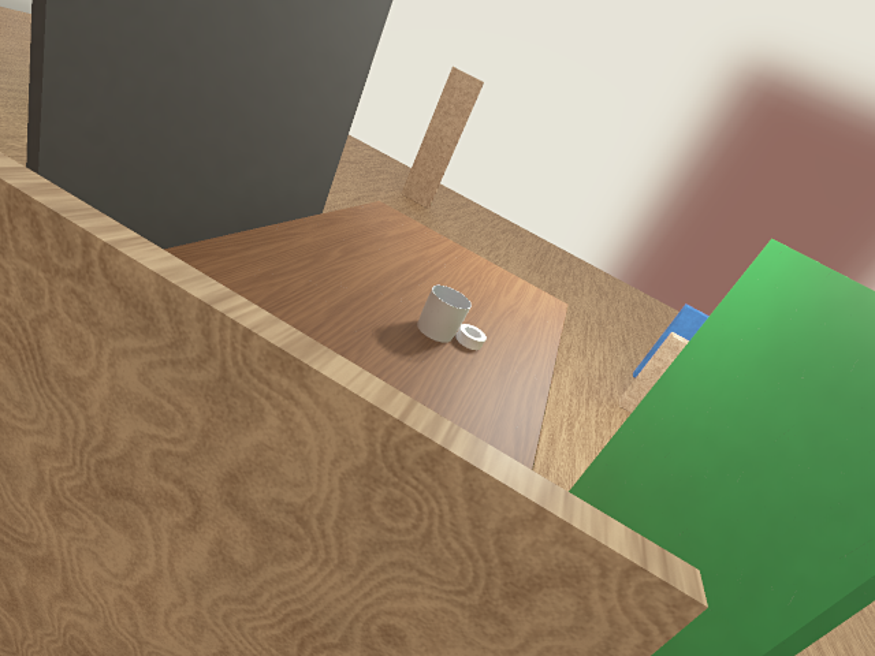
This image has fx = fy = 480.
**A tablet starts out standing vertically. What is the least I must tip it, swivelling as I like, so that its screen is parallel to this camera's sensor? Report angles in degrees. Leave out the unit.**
26

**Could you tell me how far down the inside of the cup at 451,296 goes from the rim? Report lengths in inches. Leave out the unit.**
2.4

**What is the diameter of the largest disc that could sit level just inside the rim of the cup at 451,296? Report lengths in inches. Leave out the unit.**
2.6

